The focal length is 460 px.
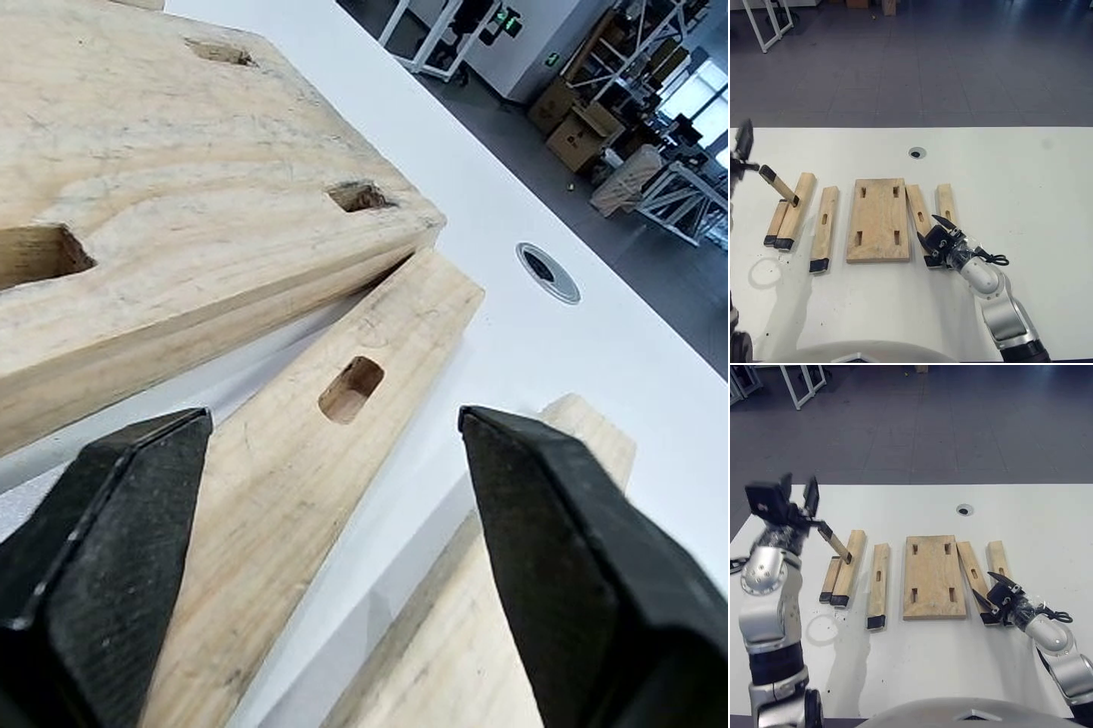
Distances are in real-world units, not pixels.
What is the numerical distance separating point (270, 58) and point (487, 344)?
16.9 cm

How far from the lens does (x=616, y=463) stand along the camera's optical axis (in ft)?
0.59

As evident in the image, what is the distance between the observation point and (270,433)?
0.11 meters

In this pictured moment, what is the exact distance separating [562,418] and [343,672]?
13.1 cm

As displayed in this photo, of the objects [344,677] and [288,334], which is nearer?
[344,677]

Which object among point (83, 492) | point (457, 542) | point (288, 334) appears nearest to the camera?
point (83, 492)

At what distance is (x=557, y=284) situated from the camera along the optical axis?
329 mm

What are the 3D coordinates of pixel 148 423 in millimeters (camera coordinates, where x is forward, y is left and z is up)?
(86, 42, -12)

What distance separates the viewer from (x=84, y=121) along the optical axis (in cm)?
12.3

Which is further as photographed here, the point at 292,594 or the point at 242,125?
the point at 242,125

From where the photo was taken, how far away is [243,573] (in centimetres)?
8.9

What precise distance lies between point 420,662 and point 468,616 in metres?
0.02

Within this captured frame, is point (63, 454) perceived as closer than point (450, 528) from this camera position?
Yes

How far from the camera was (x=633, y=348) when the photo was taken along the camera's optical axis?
335mm

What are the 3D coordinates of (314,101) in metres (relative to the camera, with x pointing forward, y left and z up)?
(0.220, 0.023, 0.120)

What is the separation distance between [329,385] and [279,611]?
6.1 cm

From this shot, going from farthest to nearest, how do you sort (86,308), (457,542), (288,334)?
(288,334)
(457,542)
(86,308)

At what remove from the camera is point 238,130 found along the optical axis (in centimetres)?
16.5

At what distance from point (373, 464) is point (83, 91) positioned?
0.433ft

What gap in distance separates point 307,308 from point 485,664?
0.12 m

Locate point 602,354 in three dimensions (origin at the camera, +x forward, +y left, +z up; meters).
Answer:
(0.298, -0.148, 0.005)

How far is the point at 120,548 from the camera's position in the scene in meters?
0.06

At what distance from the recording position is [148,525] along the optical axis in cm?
7.0
